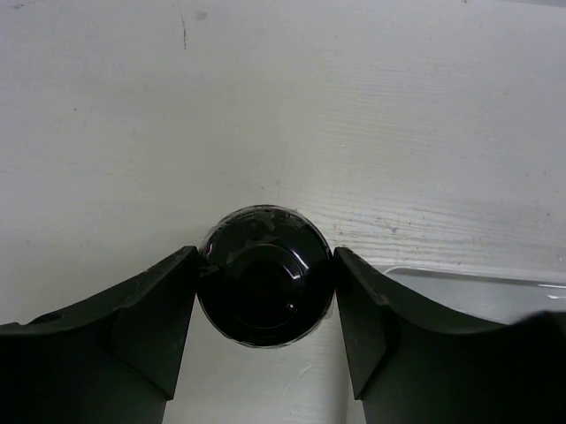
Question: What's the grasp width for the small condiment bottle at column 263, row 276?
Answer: I'd put it at 51 mm.

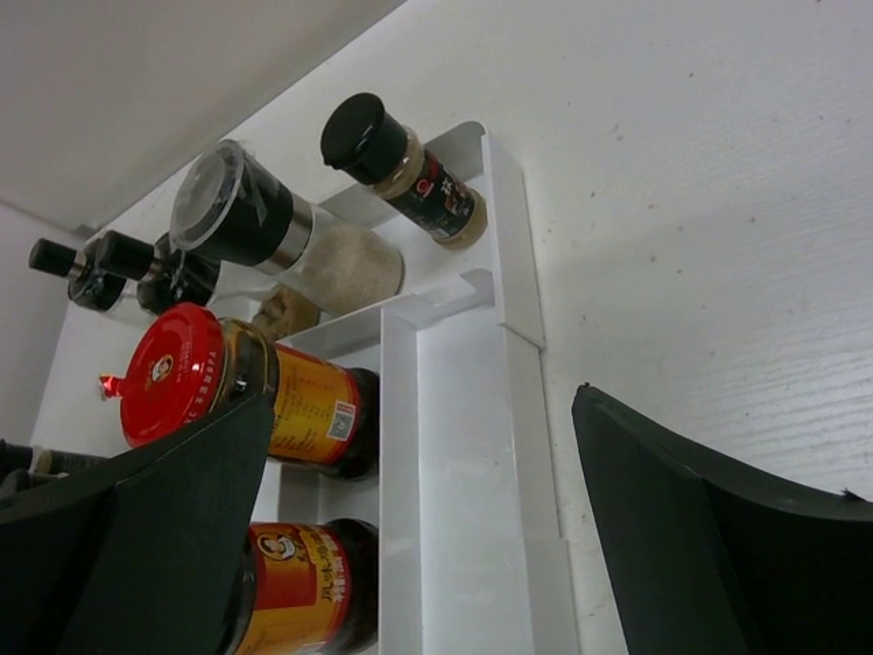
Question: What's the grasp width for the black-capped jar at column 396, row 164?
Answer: I'd put it at 35 mm.

